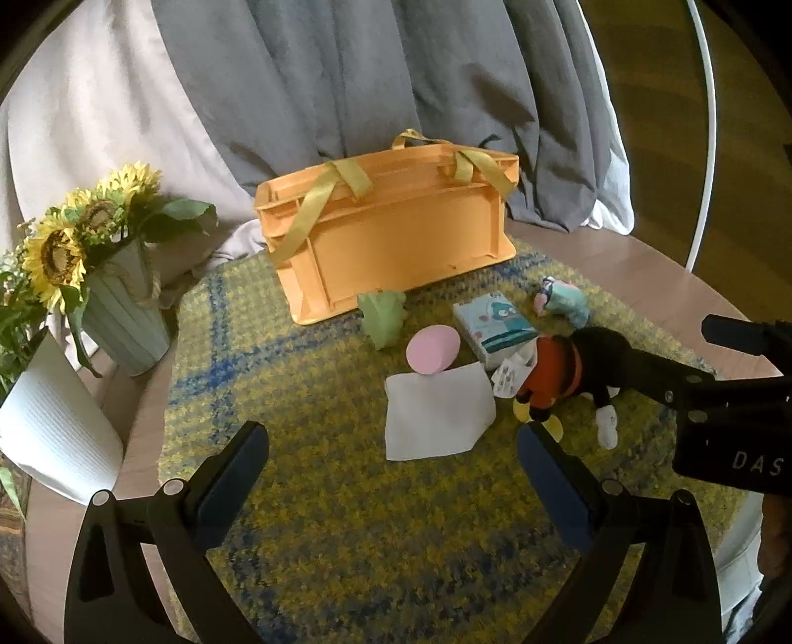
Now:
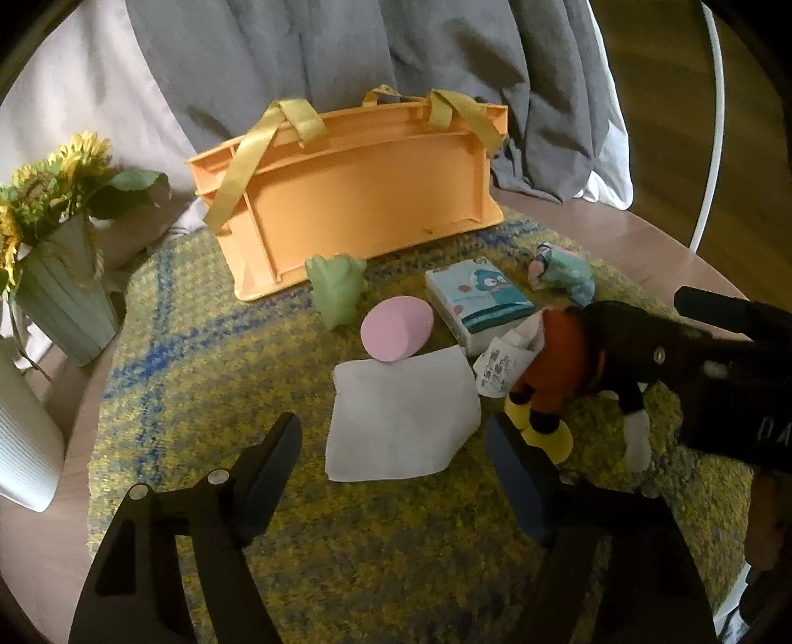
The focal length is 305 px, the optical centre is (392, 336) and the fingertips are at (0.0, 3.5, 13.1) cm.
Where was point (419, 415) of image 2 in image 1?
[451, 413]
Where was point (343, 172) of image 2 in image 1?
[386, 220]
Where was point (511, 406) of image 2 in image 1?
[517, 404]
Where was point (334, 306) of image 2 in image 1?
[384, 332]
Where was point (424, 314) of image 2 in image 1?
[453, 338]
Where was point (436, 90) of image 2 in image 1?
[460, 149]
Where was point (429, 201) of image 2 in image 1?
[454, 242]
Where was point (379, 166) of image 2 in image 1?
[415, 215]
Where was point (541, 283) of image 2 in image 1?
[545, 310]
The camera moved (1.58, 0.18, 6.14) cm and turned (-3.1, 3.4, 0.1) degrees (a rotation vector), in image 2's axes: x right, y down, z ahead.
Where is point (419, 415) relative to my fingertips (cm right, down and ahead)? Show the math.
Match in image 1: (451, 413)
Lens distortion: small
With the camera's turn undone = (451, 413) rotated by (3.1, -3.4, -0.1) degrees = (432, 395)
Disparity in y = 395 - 415 = -20 px
Pixels from centre = 395 - 336 = 59 px
Depth = (focal length * move down - pixels from centre * move ahead) / disparity = (305 * 0.18 - 59 * 6.14) / (-20) = (54.9 - 362.26) / (-20) = -307.36 / (-20) = 15.4 cm
Right of the camera = (x - centre x) * depth / focal length = (419 - 392) * 15.4 / 305 = 1.4 cm
Down from the camera = (y - centre y) * depth / focal length = (415 - 336) * 15.4 / 305 = 4.0 cm
Offset = (right, down, depth) - fingertips = (1.4, 4.0, 15.4) - (0.0, 3.5, 13.1) = (1.4, 0.5, 2.3) cm
Would closing now pinch that exact spot? no
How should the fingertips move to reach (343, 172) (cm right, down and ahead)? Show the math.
Match in image 1: (386, 220)
Lens distortion: too large to triangulate
Estimated depth ≈ 21.6 cm
Right of the camera ≈ -3.9 cm
Down from the camera ≈ -13.1 cm
Offset = (right, down, depth) - fingertips = (-3.9, -13.1, 21.6) - (0.0, 3.5, 13.1) = (-3.9, -16.6, 8.5) cm
Would closing now pinch that exact spot? no
